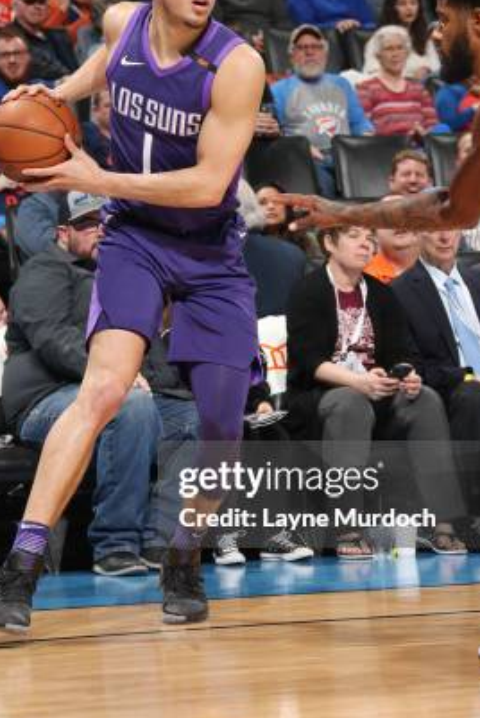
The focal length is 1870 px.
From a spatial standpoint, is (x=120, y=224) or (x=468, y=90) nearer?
(x=120, y=224)

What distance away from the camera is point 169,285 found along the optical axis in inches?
229

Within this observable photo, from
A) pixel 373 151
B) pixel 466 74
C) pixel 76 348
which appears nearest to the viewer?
pixel 466 74

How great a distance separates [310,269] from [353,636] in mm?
3513

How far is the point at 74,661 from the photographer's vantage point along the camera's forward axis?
204 inches

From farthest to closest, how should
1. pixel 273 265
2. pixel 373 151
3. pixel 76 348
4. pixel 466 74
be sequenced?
pixel 373 151
pixel 273 265
pixel 76 348
pixel 466 74

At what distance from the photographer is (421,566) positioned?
7535 mm

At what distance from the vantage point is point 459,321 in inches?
344

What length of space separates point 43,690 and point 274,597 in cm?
200

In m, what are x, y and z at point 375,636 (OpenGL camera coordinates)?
(0.40, -0.82, -5.56)

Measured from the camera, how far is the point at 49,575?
7.52 meters

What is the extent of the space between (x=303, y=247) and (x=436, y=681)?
16.6 feet

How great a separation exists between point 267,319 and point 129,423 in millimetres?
1473

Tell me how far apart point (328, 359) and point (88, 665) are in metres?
3.33

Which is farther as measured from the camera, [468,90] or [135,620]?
[468,90]

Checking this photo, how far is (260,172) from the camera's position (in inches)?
405

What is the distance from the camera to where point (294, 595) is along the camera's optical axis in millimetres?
6656

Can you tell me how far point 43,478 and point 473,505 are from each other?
325cm

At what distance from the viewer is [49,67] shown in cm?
1084

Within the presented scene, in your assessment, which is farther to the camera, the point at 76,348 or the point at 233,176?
the point at 76,348

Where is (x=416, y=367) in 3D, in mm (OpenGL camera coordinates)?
(804, -41, -8550)

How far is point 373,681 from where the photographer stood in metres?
4.76

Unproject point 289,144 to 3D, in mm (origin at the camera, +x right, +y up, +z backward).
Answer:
(273, 1189, -10348)
